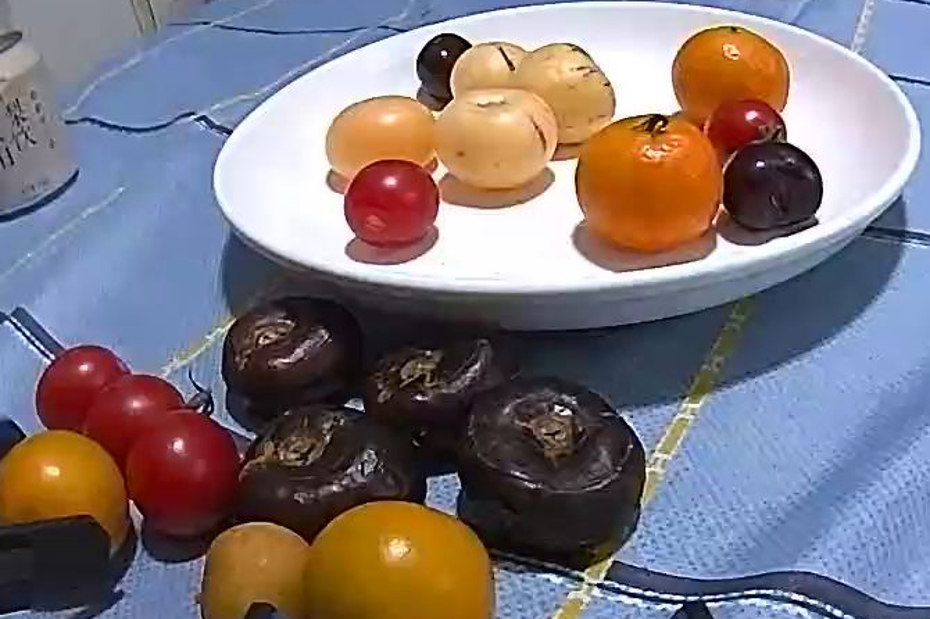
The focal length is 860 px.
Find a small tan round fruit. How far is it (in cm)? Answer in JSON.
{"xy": [496, 133], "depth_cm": 28.5}
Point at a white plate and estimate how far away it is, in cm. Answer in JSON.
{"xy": [528, 290], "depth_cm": 20.4}
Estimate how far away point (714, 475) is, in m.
0.20
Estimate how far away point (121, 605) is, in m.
0.20
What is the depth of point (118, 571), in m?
0.20
